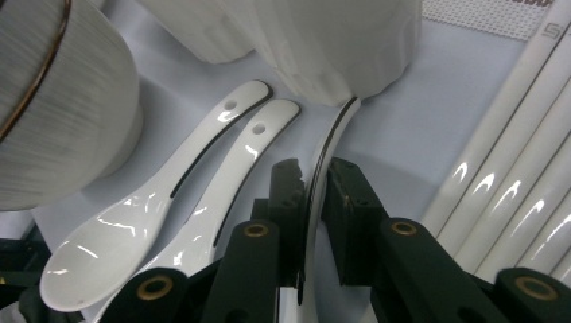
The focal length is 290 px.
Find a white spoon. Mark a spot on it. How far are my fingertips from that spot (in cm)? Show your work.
Where the fingertips would meet: at (308, 178), depth ≈ 11.2 cm
White spoon: at (96, 259), depth ≈ 13.4 cm
Forward = object depth - fingertip depth = 13.4 - 11.2 = 2.2 cm
Right of the fingertips ≈ -9.6 cm
Down from the fingertips ≈ 3.8 cm
Total distance = sqrt(forward^2 + right^2 + down^2) = sqrt(2.2^2 + (-9.6)^2 + 3.8^2) = 10.6 cm
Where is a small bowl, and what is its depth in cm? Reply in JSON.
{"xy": [72, 116], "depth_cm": 11.5}
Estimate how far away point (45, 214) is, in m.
0.184
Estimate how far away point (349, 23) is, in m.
0.079
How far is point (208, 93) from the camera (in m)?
0.159
